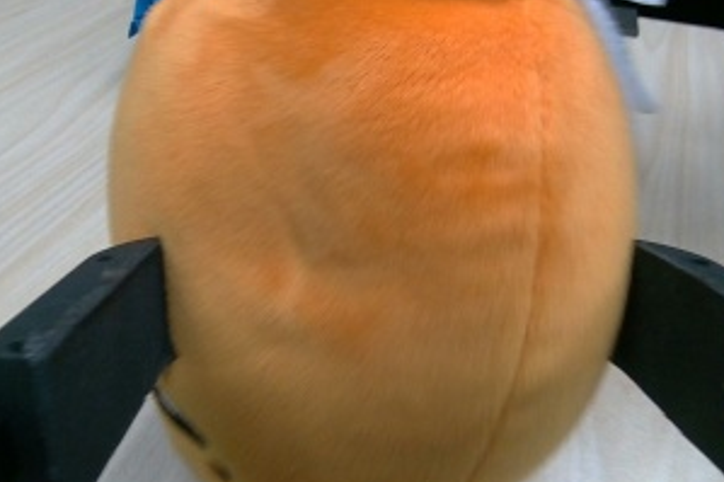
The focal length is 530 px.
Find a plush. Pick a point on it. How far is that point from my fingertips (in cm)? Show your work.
Where the fingertips would meet: pixel (388, 262), depth ≈ 11.4 cm
Plush: pixel (374, 173), depth ≈ 7.1 cm
Ahead = object depth - fingertip depth = 7.1 - 11.4 = -4.3 cm
Right of the fingertips ≈ -0.5 cm
Down from the fingertips ≈ -1.5 cm
Distance = sqrt(ahead^2 + right^2 + down^2) = sqrt((-4.3)^2 + (-0.5)^2 + (-1.5)^2) = 4.6 cm
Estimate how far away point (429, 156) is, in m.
0.070
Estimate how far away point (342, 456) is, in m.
0.079
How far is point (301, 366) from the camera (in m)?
0.077
